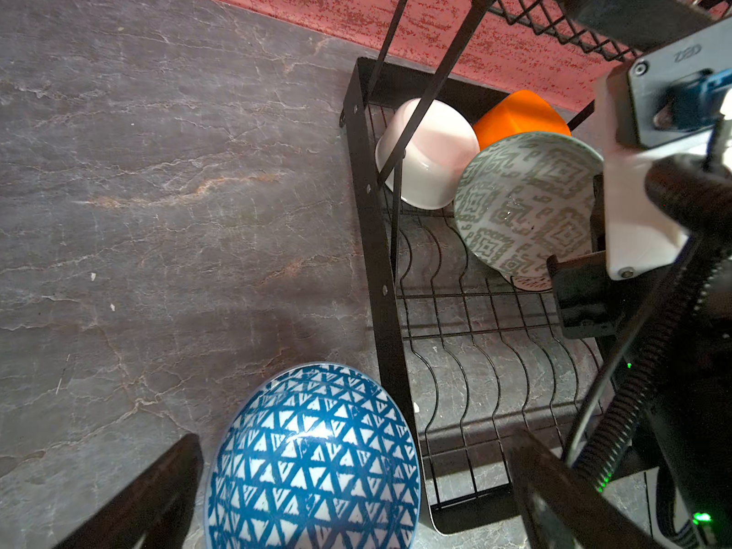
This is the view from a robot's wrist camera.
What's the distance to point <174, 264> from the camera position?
Somewhere near 26.1 centimeters.
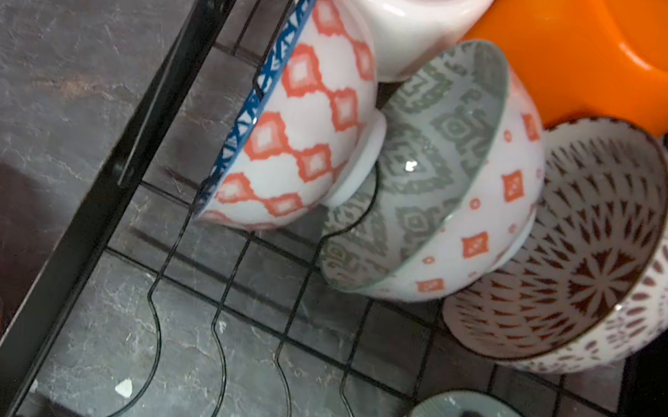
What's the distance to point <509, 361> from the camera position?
Somewhere near 19.7 centimeters.
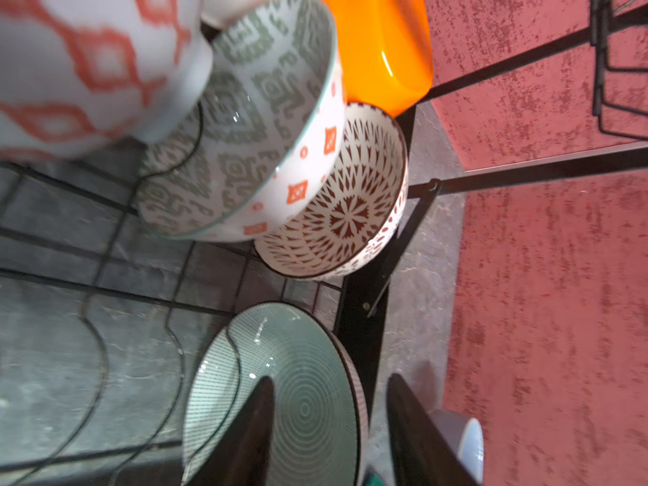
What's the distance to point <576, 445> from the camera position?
Somewhere near 41.2 centimeters.
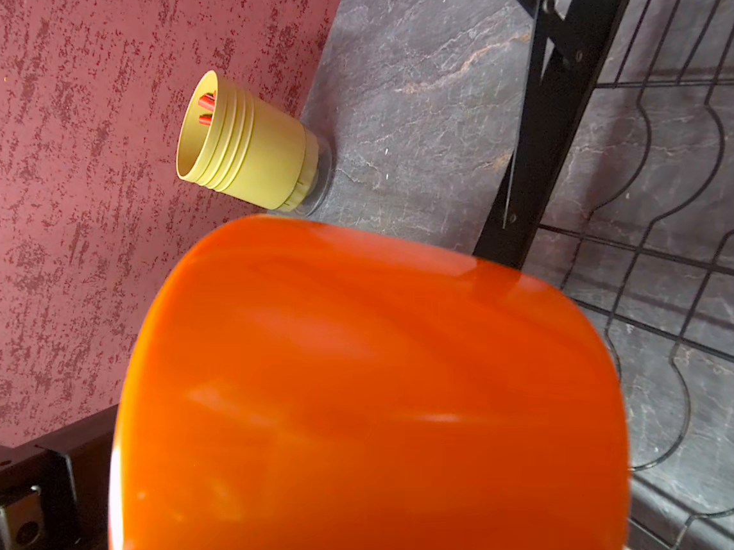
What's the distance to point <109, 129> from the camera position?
Somewhere near 60.3 centimeters.
